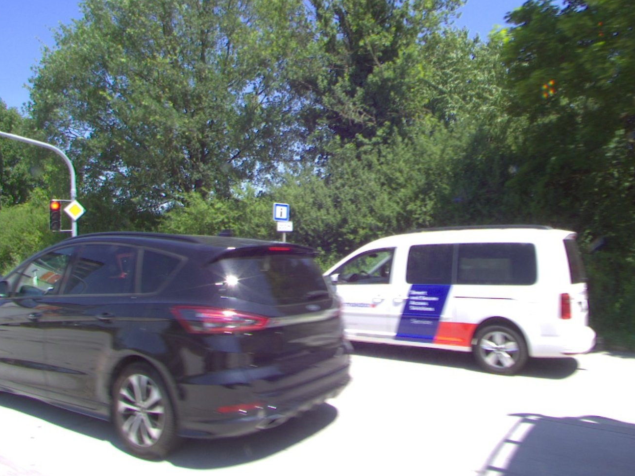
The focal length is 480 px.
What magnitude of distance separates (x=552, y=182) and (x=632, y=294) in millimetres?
3872

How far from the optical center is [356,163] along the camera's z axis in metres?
16.1

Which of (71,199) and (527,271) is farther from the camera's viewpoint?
(71,199)

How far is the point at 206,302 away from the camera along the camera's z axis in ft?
11.2

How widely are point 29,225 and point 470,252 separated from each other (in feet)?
93.4

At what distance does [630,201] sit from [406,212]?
223 inches

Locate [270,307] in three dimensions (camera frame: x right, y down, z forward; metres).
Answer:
(-0.33, 0.48, 3.43)

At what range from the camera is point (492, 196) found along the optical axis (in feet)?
43.1

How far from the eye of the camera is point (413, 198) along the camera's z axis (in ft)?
46.4

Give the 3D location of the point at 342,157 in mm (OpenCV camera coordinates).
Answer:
(908, -2728, 17008)

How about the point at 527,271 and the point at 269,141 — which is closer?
the point at 527,271

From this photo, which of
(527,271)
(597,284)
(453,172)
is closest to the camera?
(527,271)

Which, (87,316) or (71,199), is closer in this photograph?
(87,316)

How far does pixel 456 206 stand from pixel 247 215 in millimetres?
7441

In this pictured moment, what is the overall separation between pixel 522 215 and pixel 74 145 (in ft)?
56.6

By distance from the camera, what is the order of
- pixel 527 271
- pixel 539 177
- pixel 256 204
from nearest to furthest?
pixel 527 271 → pixel 539 177 → pixel 256 204

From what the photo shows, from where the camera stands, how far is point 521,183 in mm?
12545

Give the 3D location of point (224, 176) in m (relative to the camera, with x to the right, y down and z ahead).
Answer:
(-4.09, -2.62, 21.39)

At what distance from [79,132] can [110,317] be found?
21861 millimetres

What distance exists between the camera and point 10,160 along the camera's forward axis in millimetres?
39043

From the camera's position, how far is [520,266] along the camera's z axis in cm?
621

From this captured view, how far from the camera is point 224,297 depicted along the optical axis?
337 centimetres

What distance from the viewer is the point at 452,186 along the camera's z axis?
13734mm
